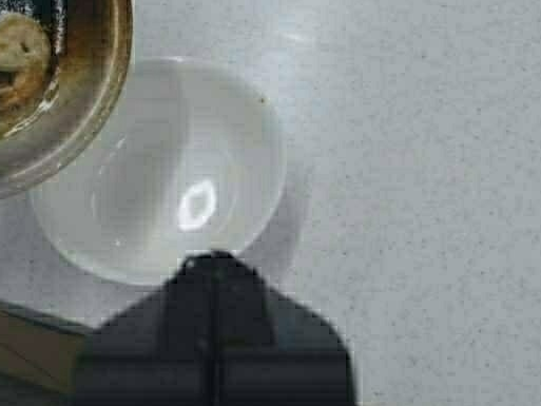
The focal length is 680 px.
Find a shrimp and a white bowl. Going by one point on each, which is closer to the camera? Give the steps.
Shrimp: at (17, 41), depth ≈ 34.4 cm
White bowl: at (181, 176), depth ≈ 40.3 cm
Compare the depths: 34.4 < 40.3
Closer: shrimp
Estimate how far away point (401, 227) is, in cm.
38.5
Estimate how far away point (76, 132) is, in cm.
31.9
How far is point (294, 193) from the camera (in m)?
0.398
